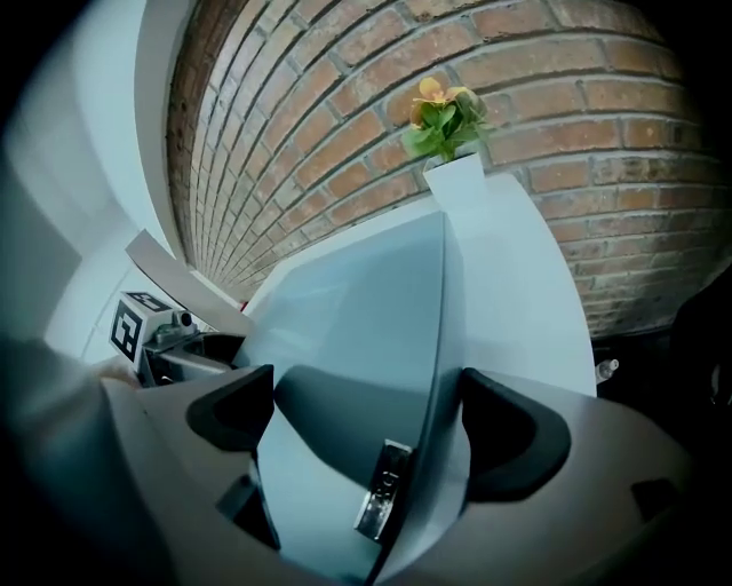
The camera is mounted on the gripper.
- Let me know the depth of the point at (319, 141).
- 266 millimeters
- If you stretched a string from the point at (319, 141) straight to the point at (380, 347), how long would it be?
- 372 millimeters
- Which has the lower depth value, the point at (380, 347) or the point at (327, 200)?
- The point at (380, 347)
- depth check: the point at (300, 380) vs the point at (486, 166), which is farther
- The point at (486, 166)
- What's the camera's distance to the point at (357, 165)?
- 287 millimeters
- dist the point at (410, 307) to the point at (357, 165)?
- 319 millimeters
